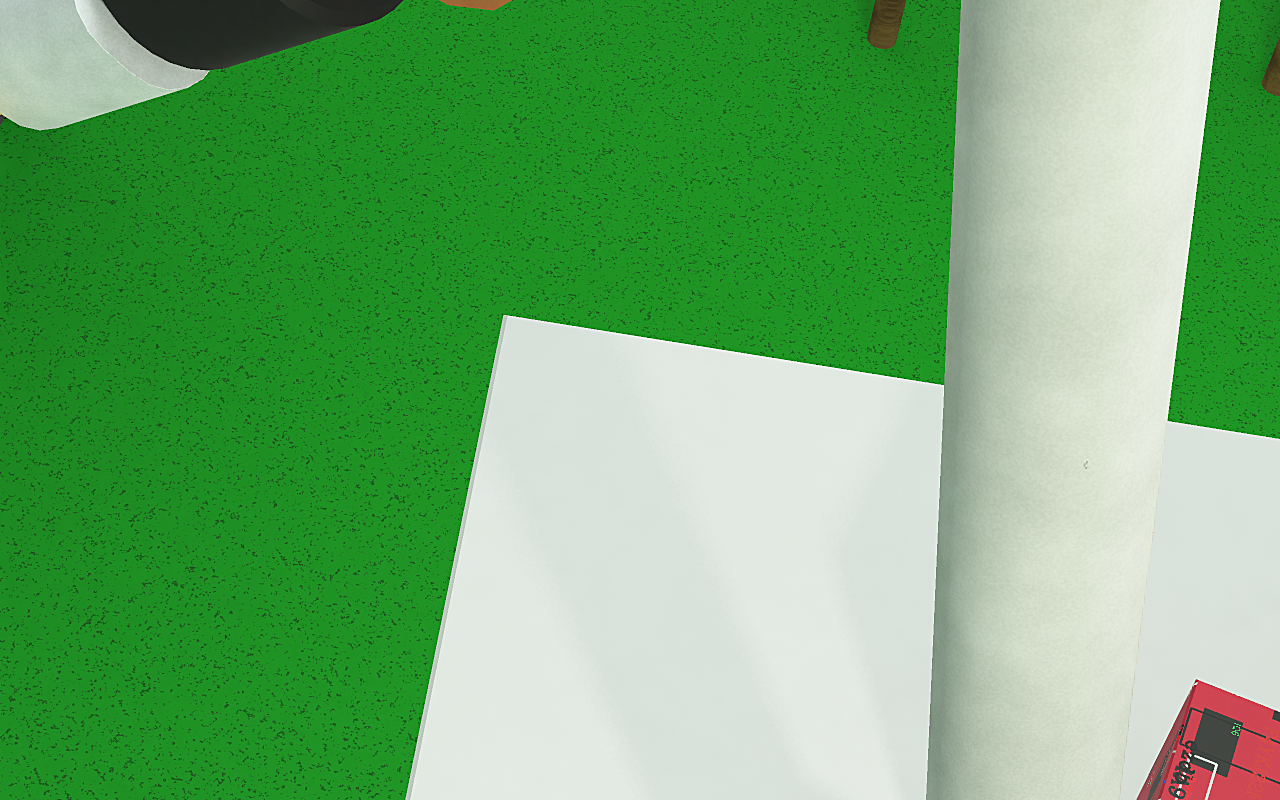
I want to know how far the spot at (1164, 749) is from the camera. roughly 0.85 m
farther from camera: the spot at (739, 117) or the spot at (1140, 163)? the spot at (739, 117)
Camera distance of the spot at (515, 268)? roughly 2.10 m
